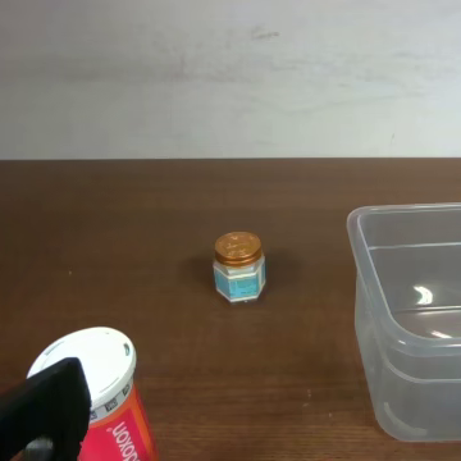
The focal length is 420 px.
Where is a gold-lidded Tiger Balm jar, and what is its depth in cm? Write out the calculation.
Pixel: (238, 268)
Edge pixels: (239, 232), (239, 301)
Size in pixels = 301 - 232 = 69 px
True size ≈ 5.9 cm
Depth = focal length × true size / size in pixels = 420 × 5.9 / 69 = 35.9 cm
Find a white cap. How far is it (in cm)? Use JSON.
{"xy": [100, 345], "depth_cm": 16.3}
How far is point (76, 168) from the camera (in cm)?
59.3
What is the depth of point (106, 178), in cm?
56.5
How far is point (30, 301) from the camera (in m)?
0.361
